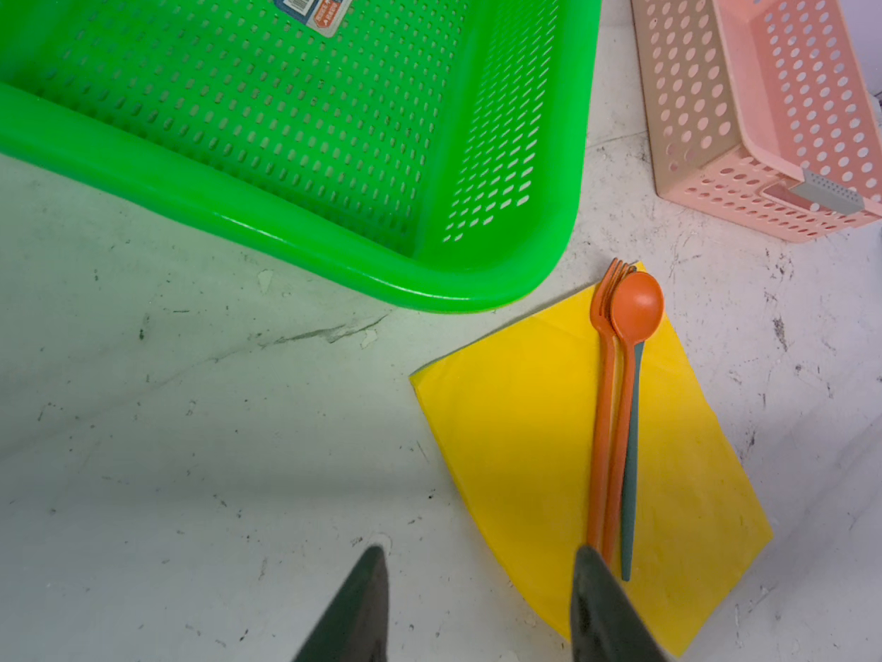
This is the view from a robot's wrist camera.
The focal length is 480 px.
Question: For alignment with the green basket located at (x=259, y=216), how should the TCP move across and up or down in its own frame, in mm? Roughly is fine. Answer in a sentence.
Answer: Go 65 millimetres to the left and 45 millimetres up.

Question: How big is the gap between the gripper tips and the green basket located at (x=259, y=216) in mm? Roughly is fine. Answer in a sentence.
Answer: I'd put it at 111 millimetres.

